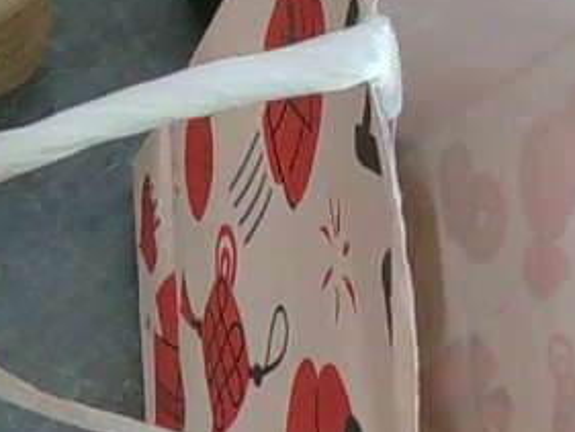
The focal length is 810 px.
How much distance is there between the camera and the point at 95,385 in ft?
1.072

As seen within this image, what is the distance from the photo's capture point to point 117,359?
0.332 metres

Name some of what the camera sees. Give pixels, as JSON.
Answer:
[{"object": "white handle", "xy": [21, 152]}]

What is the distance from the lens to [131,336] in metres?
0.336

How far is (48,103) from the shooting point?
1.167ft

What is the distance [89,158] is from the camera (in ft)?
1.158

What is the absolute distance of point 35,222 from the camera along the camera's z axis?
1.118 feet

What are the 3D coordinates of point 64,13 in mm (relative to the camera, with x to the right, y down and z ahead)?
(-93, -86, 371)

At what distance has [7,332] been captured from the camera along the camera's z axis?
1.066 ft

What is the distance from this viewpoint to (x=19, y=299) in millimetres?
330
